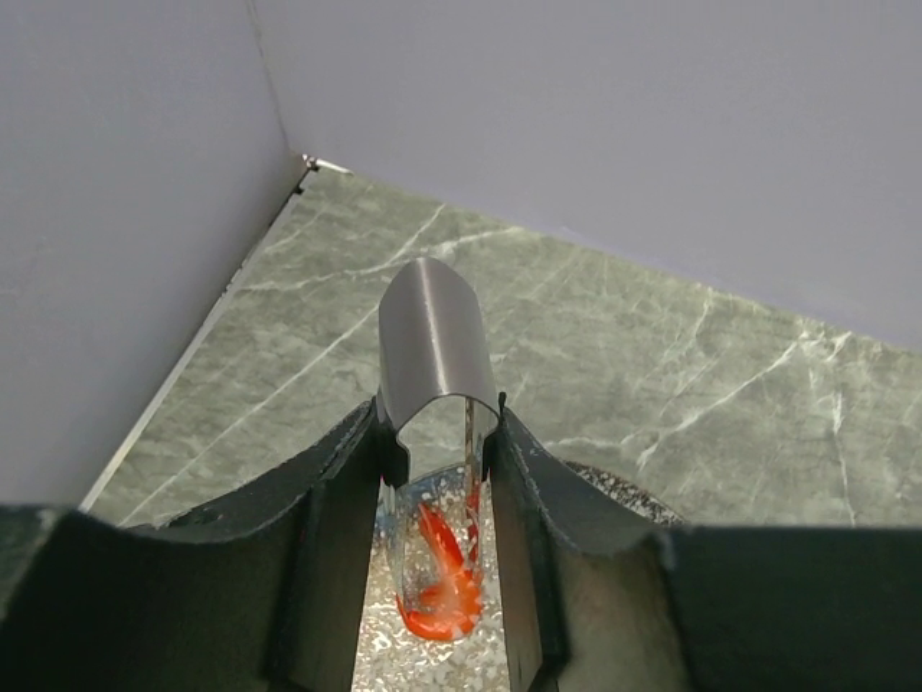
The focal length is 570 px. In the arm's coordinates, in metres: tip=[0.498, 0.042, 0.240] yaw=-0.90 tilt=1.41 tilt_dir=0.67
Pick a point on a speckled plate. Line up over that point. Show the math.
Speckled plate: at (395, 659)
Spot straight below the gripper: (436, 416)
Error right in the picture ≈ -0.020 m
Error up in the picture ≈ -0.052 m
Picture right, in the arm's axes = (cos(yaw), sin(yaw)) = (cos(-0.90), sin(-0.90)) = (0.622, -0.783)
Picture up, in the arm's axes = (-sin(yaw), cos(yaw)) = (0.783, 0.622)
Move = error right · picture right + error up · picture up = -0.020 · (0.622, -0.783) + (-0.052) · (0.783, 0.622) = (-0.053, -0.017) m
Target = tip + move = (0.498, 0.042) + (-0.053, -0.017) = (0.445, 0.025) m
Distance to move = √((-0.053)² + (-0.017)²) = 0.056 m
Lined up before moving (within 0.02 m)? 0.056 ≥ 0.02, so no
